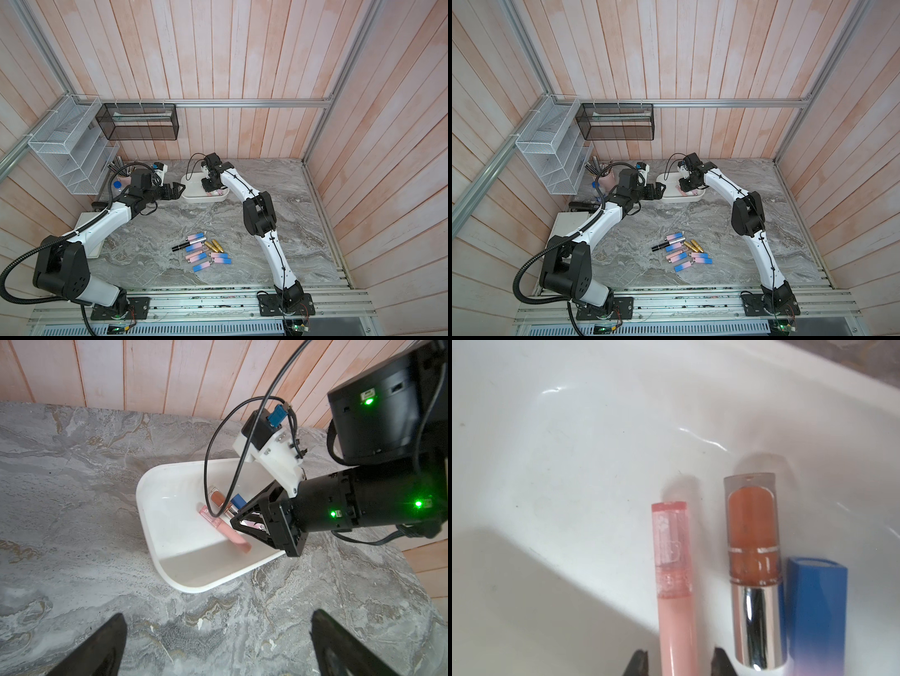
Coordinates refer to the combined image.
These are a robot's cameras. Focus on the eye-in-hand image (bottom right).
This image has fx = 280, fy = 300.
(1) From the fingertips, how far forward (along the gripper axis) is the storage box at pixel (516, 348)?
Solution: 6.3 cm
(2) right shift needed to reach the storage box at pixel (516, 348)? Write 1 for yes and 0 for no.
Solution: 0
